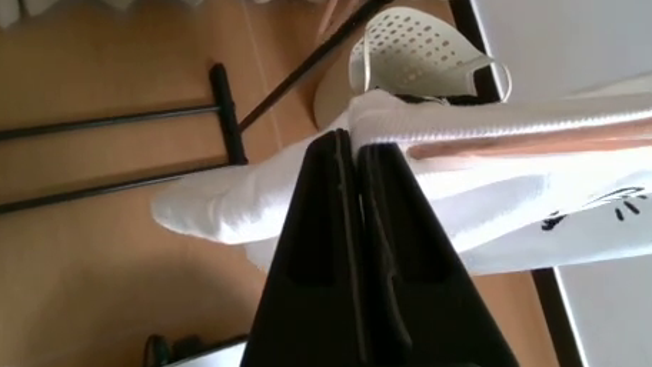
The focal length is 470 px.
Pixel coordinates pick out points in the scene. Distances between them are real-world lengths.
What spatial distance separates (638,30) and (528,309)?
37.08 inches

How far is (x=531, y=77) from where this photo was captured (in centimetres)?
157.0

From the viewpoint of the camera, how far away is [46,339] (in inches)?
39.06

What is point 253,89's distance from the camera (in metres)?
1.320

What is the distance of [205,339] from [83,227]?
39.1 centimetres

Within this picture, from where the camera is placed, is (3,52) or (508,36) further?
(508,36)

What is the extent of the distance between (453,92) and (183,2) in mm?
817

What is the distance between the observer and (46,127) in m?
1.056

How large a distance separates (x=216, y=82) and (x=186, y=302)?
0.584 m

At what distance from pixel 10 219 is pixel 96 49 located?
0.459m

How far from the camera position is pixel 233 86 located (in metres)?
1.295

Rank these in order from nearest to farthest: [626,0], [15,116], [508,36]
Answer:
1. [15,116]
2. [626,0]
3. [508,36]

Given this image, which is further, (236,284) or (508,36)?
(508,36)

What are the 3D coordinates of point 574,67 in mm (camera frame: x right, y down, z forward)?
(762, -357, 1427)

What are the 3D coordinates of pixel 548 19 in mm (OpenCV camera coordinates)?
(708, -525, 1470)

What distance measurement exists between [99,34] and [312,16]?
64.2 centimetres

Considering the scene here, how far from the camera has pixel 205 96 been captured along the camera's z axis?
49.27 inches

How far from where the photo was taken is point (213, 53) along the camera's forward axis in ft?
4.238

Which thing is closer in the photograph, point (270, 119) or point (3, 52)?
point (3, 52)

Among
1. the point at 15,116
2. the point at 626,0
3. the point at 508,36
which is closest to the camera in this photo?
the point at 15,116

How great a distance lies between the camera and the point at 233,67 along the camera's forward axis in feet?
4.291

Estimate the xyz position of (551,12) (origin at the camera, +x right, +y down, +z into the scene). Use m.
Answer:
(0.710, -0.542, 1.455)

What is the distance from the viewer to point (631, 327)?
1424mm
